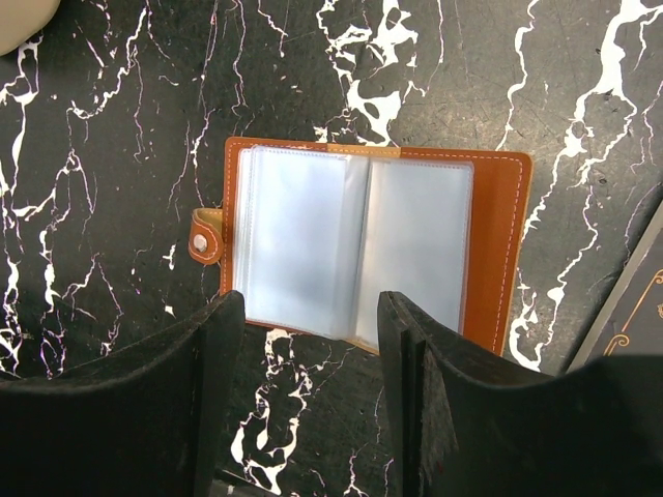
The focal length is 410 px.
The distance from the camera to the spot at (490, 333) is 0.193 meters.
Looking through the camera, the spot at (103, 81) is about 0.241 meters away.
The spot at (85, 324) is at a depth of 0.277 meters.
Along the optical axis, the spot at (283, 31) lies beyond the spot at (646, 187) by 0.031 meters.
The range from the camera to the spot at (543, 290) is 0.195 meters.
